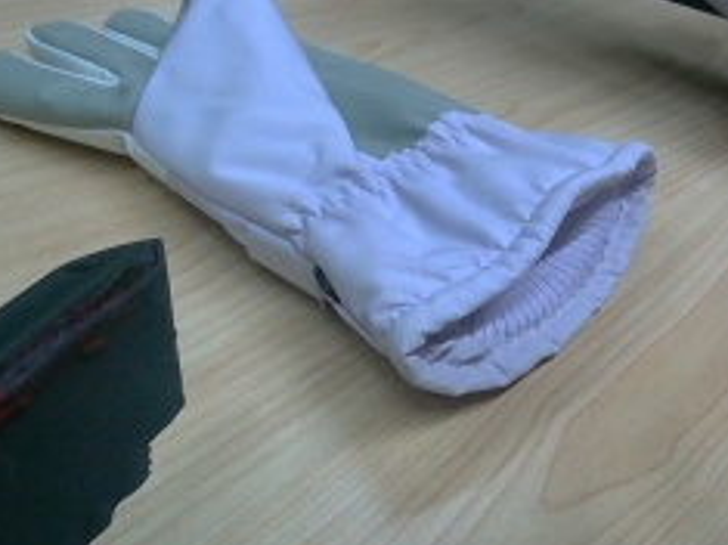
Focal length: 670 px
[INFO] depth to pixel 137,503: 5.7 in
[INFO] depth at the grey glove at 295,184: 7.2 in
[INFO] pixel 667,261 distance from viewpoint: 8.3 in
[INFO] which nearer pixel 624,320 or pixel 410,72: Pixel 624,320
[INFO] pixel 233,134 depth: 7.8 in
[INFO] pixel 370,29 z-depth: 14.2 in
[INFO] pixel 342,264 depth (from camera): 6.4 in
